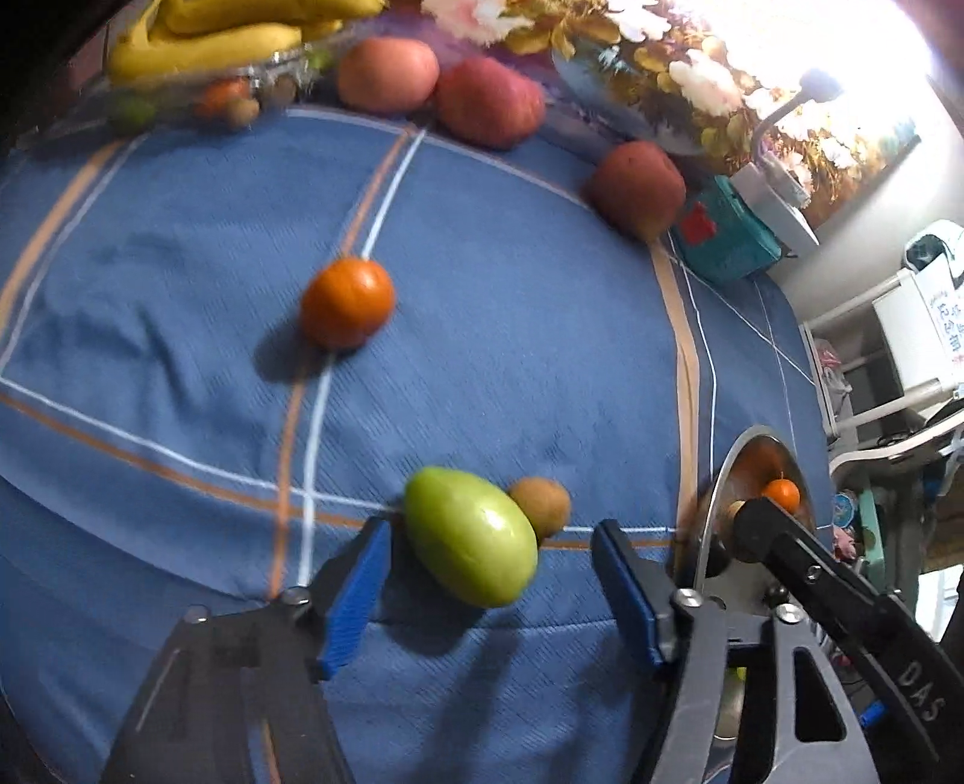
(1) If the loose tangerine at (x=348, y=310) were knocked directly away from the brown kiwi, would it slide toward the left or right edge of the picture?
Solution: Left.
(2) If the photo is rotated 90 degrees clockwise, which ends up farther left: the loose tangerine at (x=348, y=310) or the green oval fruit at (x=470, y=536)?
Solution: The green oval fruit.
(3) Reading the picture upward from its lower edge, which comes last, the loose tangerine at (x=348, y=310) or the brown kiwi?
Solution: The loose tangerine.
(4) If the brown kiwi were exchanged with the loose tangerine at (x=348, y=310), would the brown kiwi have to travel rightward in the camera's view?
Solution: No.
